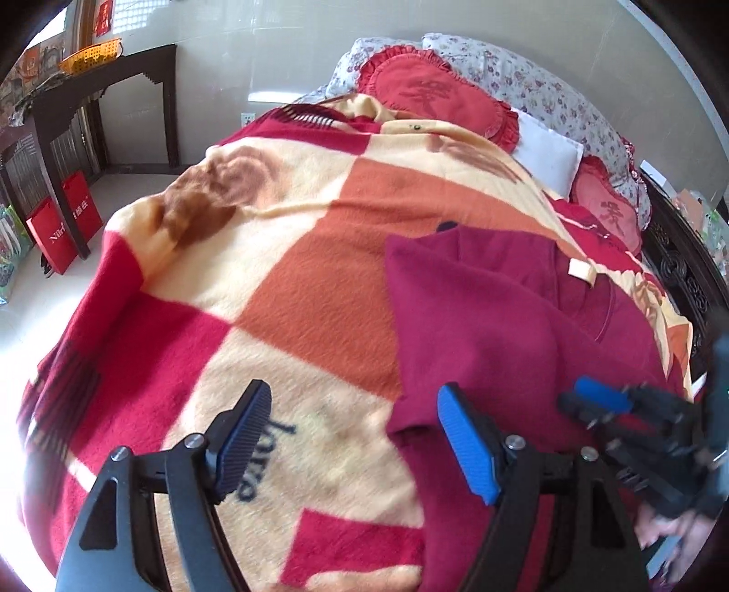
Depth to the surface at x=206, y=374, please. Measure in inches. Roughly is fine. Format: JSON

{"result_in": 5}

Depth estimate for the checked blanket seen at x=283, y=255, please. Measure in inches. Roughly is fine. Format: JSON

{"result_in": 8}

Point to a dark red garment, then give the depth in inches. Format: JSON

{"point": [492, 319], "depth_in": 7}

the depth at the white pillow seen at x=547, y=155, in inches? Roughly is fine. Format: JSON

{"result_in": 21}

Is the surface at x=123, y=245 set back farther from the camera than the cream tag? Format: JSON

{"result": false}

